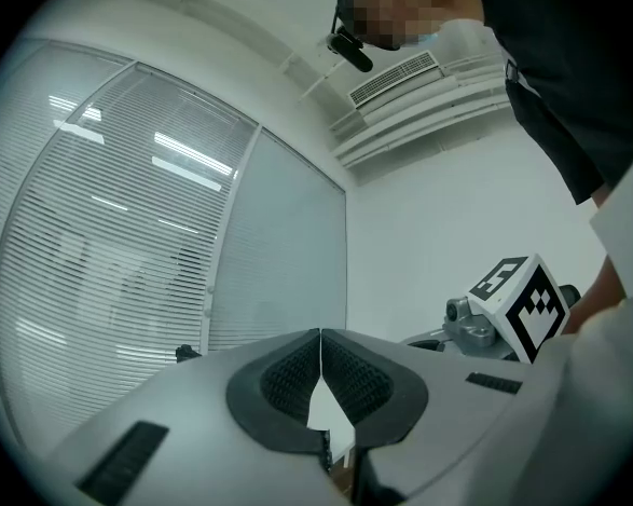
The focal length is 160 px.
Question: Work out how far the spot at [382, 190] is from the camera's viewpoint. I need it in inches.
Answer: Close to 68.4in.

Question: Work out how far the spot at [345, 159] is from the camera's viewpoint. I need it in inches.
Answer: Close to 72.1in.

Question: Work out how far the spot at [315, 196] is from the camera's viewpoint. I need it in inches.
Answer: Close to 54.9in.

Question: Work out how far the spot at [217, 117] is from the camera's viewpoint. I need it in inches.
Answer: Close to 31.9in.

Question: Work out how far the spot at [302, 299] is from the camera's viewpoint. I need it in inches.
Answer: Close to 42.5in.

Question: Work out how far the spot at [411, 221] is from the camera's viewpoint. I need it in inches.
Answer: Close to 55.9in.

